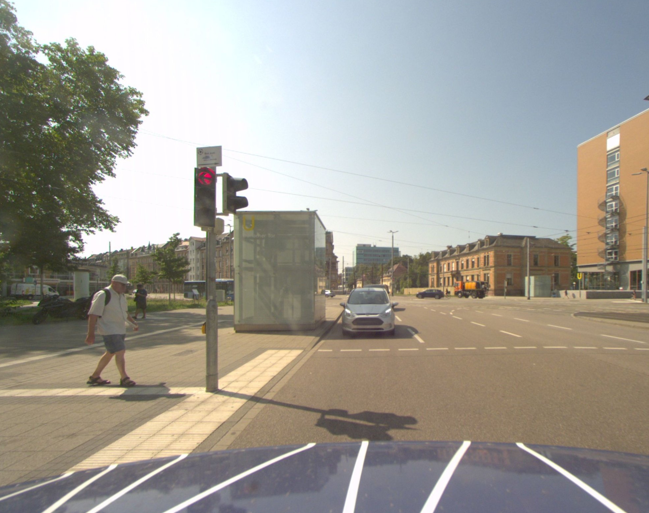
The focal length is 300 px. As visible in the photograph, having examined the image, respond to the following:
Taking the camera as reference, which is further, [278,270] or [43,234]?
[43,234]

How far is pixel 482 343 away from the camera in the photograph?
7.74 metres

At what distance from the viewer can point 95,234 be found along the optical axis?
31758 millimetres

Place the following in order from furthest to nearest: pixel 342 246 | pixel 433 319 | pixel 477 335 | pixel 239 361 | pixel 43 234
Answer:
pixel 342 246
pixel 43 234
pixel 433 319
pixel 477 335
pixel 239 361

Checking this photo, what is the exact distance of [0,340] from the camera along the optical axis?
34.3 feet

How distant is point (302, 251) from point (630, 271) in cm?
8054

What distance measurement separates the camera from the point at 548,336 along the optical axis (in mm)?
8578

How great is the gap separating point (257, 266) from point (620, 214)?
8375 centimetres

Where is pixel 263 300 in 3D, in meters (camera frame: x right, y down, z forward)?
(-2.03, 1.54, 10.68)

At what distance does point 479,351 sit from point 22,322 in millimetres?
17431

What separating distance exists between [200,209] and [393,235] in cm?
6278

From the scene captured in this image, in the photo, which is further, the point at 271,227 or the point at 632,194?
the point at 632,194

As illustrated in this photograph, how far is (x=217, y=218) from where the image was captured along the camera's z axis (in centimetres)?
458

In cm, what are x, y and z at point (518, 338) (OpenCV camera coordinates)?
(597, 248, 831)

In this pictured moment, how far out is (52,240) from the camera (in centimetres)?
1701

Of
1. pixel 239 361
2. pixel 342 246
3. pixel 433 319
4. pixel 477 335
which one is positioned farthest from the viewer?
pixel 342 246

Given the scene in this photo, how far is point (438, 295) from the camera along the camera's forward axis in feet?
150

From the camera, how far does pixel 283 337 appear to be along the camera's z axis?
32.5 ft

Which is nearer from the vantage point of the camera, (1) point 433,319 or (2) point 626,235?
(1) point 433,319

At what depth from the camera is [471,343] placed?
25.7ft

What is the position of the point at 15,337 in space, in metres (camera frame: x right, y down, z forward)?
(-9.82, 2.71, 10.93)

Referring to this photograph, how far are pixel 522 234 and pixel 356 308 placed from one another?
72.0 m

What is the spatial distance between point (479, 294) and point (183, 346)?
50347 mm
